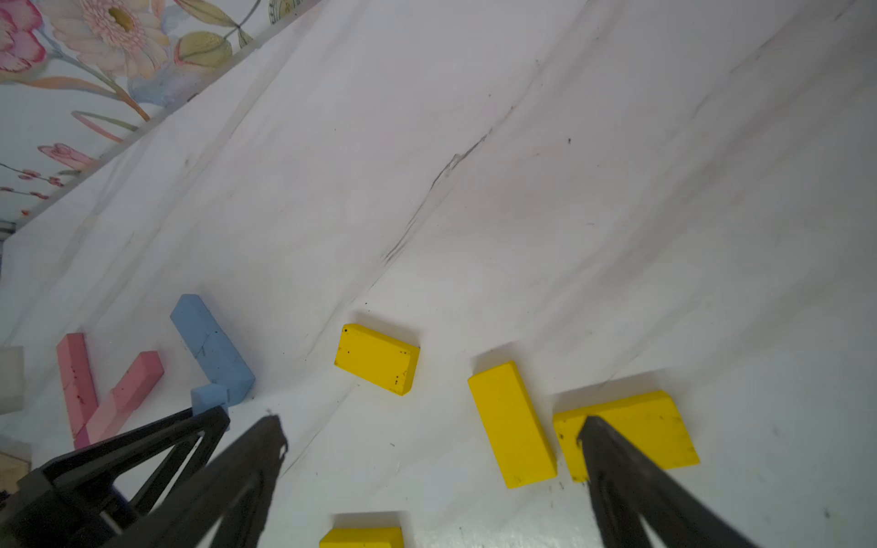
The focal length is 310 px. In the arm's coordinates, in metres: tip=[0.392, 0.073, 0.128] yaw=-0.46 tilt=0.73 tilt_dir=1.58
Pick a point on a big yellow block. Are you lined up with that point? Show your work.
Big yellow block: pixel (379, 358)
Spot straight below the gripper: (492, 380)
Error right in the picture ≈ -0.081 m
Error up in the picture ≈ 0.008 m
Picture right, in the arm's axes = (cos(yaw), sin(yaw)) = (cos(-0.46), sin(-0.46)) = (0.896, -0.444)
Picture up, in the arm's axes = (-sin(yaw), cos(yaw)) = (0.444, 0.896)
Move = error right × picture right + error up × picture up = -0.081 × (0.896, -0.444) + 0.008 × (0.444, 0.896) = (-0.069, 0.043) m
Goal = tip + move = (0.392, 0.073) + (-0.069, 0.043) = (0.323, 0.116) m
Length of the move = √((-0.069)² + 0.043²) = 0.081 m
Lined up (within 0.02 m)? 0.081 ≥ 0.02, so no
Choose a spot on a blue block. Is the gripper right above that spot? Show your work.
Blue block: pixel (208, 343)
Spot straight below the gripper: (492, 380)
Error right in the picture ≈ -0.265 m
Error up in the picture ≈ 0.012 m
Picture right, in the arm's axes = (cos(yaw), sin(yaw)) = (cos(-0.46), sin(-0.46)) = (0.896, -0.444)
Picture up, in the arm's axes = (-sin(yaw), cos(yaw)) = (0.444, 0.896)
Move = error right × picture right + error up × picture up = -0.265 × (0.896, -0.444) + 0.012 × (0.444, 0.896) = (-0.232, 0.128) m
Goal = tip + move = (0.392, 0.073) + (-0.232, 0.128) = (0.160, 0.201) m
Length of the move = √((-0.232)² + 0.128²) = 0.265 m
Lined up (within 0.02 m)? 0.265 ≥ 0.02, so no
